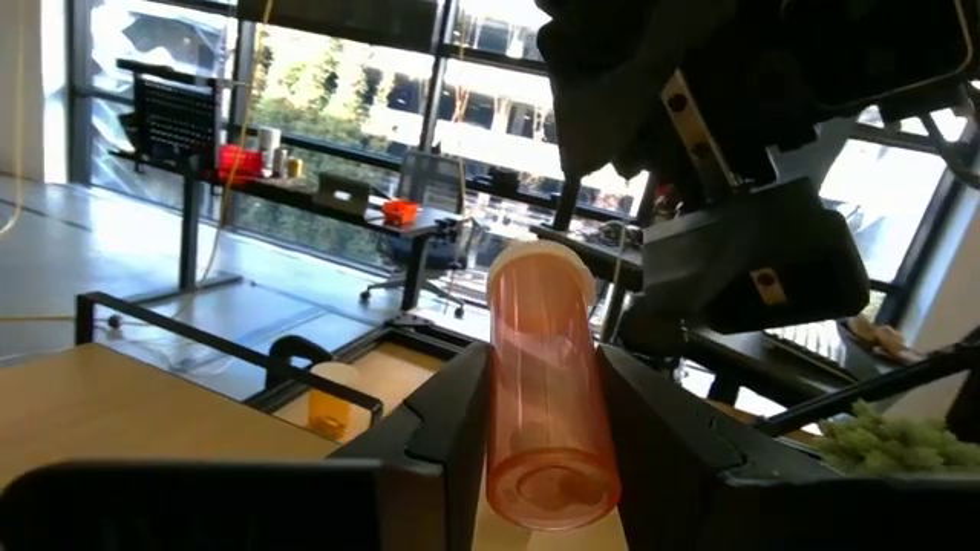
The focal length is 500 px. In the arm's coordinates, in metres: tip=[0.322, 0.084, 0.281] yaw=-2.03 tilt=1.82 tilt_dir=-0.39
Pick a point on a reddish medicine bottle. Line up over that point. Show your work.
Reddish medicine bottle: pixel (545, 381)
Where the gripper would land: (539, 367)
Gap right in the picture ≈ 0.000 m
Gap up in the picture ≈ -0.013 m
Picture right, in the arm's axes = (cos(yaw), sin(yaw)) = (cos(-2.03), sin(-2.03)) = (-0.443, -0.896)
Picture up, in the arm's axes = (-sin(yaw), cos(yaw)) = (0.896, -0.443)
Move = gap right × picture right + gap up × picture up = 0.000 × (-0.443, -0.896) + (-0.013) × (0.896, -0.443) = (-0.012, 0.006) m
Target = tip + move = (0.322, 0.084) + (-0.012, 0.006) = (0.310, 0.090) m
Distance to move = √((-0.012)² + 0.006²) = 0.013 m
Already lined up (within 0.02 m)? 0.013 < 0.02, so yes
